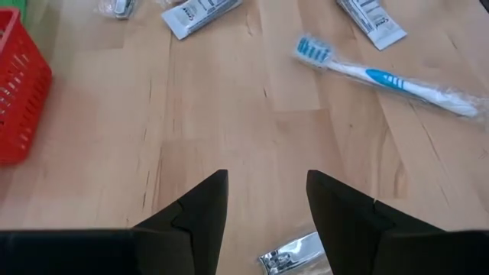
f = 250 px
Question: Placing a thin print of this photo face down on a lightbox and looking down through the paper, which side would the toothpaste tube at (376, 23) appear on: right or left? Format: JSON
Answer: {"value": "left"}

Question: Which way should the toothpaste tube at (376, 23) slide to get closer to the centre of the photo, right or left? Format: JSON
Answer: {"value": "left"}

